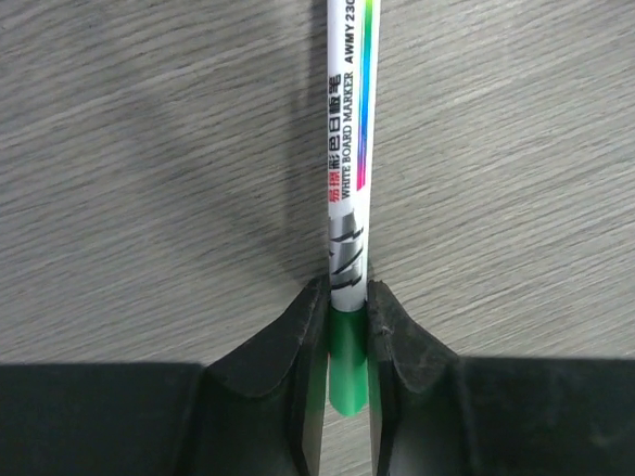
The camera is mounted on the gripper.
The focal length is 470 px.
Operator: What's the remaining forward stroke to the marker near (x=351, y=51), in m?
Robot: 0.010
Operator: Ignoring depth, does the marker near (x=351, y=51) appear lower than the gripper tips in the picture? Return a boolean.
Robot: False
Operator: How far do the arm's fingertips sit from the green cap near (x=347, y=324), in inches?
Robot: 0.7
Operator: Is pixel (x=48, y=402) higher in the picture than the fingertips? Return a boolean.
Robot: False
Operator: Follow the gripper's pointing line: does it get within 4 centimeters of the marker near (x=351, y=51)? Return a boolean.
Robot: False
